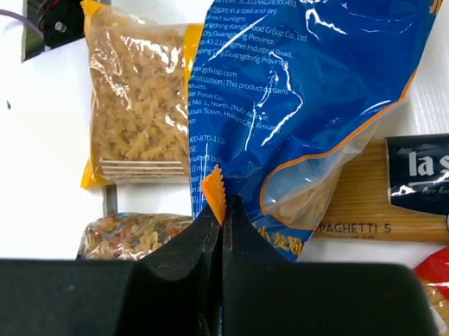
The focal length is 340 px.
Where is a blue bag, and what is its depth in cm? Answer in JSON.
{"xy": [313, 40], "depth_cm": 14.9}
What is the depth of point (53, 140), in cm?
39.6
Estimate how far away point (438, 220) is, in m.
0.23
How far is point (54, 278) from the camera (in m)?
0.03
